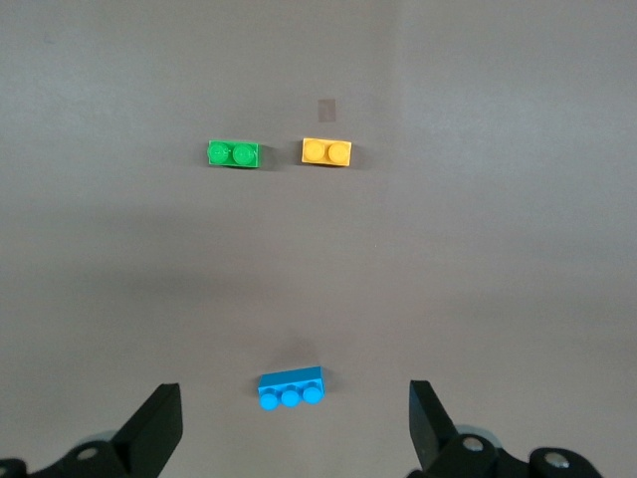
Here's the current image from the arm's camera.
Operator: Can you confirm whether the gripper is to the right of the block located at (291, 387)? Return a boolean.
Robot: True
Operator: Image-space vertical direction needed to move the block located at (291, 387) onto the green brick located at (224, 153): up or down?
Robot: Up
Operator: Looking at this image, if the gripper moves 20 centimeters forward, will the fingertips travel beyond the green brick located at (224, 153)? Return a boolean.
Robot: False
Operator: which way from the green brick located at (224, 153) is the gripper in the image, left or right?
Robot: Right
